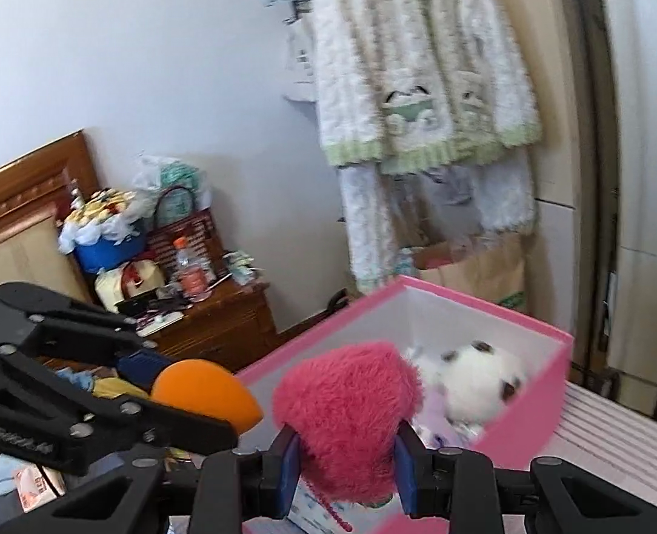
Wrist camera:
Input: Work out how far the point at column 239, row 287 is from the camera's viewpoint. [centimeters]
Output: About 119.6 cm.
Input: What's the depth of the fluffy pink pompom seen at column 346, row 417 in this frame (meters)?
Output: About 0.132 m.
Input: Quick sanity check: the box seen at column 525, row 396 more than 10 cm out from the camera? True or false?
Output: True.
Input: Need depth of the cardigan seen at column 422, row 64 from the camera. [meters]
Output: About 0.930 m.
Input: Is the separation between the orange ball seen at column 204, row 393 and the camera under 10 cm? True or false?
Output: False.
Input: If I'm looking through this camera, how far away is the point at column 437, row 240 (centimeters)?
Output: About 166.5 cm.
